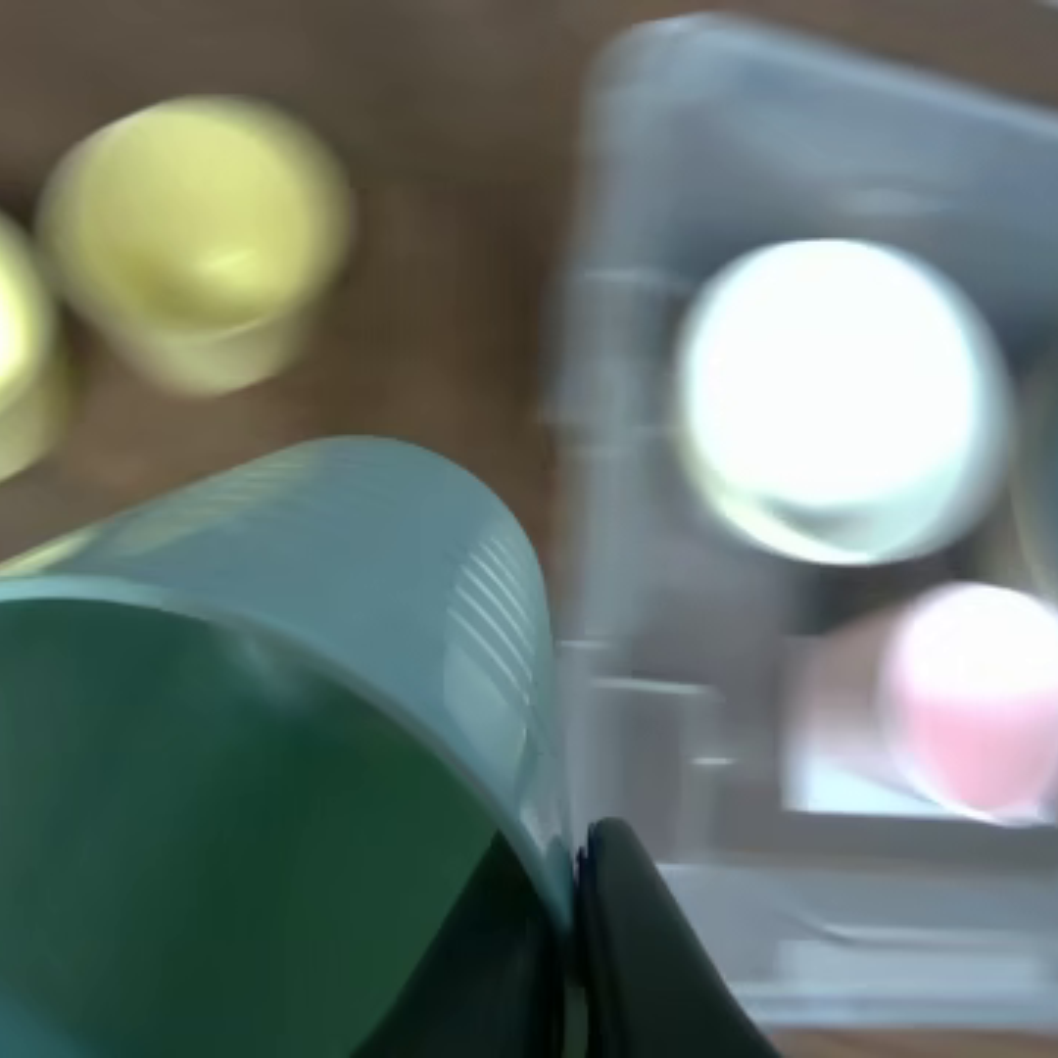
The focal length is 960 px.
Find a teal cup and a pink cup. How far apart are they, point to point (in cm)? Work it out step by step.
Teal cup: at (130, 789), depth ≈ 13.5 cm
Pink cup: at (944, 709), depth ≈ 31.5 cm
Gap across the image ≈ 19.3 cm
Depth gap = 31.5 − 13.5 = 18.0 cm
Distance = √(gap across the image² + depth gap²) = √(19.3² + 18.0²) = 26.4 cm
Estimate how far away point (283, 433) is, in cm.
36.4
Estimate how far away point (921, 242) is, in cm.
37.1
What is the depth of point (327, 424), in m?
0.369
